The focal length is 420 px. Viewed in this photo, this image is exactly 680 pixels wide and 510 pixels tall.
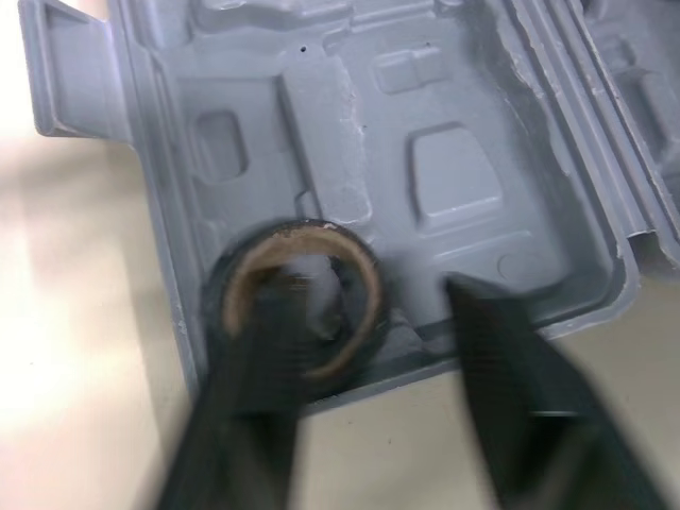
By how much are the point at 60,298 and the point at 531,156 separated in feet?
0.47

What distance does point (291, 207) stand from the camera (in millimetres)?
119

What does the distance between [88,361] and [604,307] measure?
13.8 cm

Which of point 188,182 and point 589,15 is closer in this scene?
point 188,182

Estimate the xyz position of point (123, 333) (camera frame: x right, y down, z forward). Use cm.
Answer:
(-6.1, 2.2, 11.6)

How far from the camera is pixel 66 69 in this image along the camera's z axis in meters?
0.11

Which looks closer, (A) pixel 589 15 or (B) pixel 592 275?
(B) pixel 592 275

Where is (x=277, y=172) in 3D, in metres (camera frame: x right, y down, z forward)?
(-0.018, -0.023, 0.122)

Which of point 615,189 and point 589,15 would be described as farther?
point 589,15

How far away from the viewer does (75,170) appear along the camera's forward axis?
12.6cm

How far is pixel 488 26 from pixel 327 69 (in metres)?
0.06

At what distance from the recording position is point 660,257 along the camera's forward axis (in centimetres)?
11.3

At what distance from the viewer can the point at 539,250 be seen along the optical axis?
122 mm

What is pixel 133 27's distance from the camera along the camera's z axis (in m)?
0.12

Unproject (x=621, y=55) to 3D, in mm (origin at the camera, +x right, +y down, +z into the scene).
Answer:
(95, -67, 140)

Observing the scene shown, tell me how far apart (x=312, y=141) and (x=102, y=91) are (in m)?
0.06

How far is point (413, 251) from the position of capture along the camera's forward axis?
0.12m

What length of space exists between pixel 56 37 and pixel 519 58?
0.13 metres

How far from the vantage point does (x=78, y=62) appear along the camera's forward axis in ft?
0.36

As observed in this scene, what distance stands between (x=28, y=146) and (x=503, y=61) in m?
0.15

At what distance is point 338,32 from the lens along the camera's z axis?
0.438 ft
